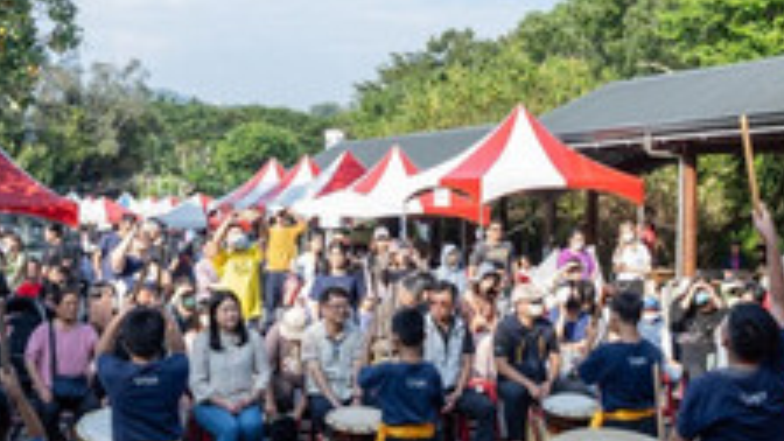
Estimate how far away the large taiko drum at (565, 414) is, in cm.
769.9
